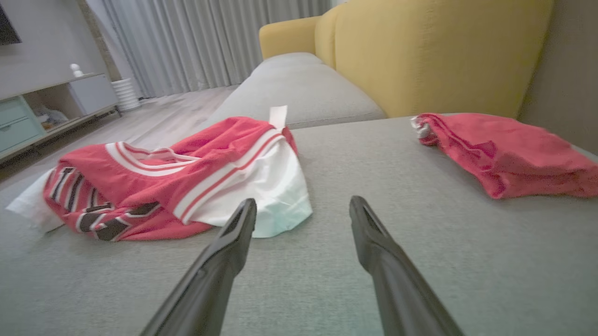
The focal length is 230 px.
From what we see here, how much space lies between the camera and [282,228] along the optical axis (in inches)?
8.46

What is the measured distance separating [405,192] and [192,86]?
4063 millimetres

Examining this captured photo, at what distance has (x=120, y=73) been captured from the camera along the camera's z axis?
2949 mm

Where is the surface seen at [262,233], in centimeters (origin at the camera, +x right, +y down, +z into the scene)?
(-3.4, 4.3, 21.3)

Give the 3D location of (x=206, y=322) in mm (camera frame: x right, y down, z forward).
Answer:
(-24, 36, 60)

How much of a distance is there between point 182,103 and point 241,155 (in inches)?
121.66

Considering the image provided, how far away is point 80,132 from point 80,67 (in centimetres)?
83.7

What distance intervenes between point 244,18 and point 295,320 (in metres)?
3.902

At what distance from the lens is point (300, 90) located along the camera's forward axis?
783 millimetres

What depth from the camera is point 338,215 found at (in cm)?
22.6

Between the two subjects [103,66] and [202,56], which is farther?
[202,56]

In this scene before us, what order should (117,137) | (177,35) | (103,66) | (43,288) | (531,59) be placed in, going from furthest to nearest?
(177,35)
(103,66)
(117,137)
(531,59)
(43,288)

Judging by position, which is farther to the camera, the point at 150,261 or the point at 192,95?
the point at 192,95

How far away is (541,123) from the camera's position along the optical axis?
20.85 inches

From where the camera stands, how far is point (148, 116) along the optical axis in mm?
2496

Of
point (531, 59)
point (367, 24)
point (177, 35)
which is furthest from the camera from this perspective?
point (177, 35)

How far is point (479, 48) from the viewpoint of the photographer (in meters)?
0.482

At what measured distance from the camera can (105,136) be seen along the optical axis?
2068mm

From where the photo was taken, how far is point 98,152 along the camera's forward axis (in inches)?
9.95

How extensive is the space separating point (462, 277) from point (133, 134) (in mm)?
2487

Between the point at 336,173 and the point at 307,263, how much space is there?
12.9 centimetres

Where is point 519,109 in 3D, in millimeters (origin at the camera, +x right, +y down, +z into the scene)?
(567, -199, 572)

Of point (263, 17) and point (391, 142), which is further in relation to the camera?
point (263, 17)
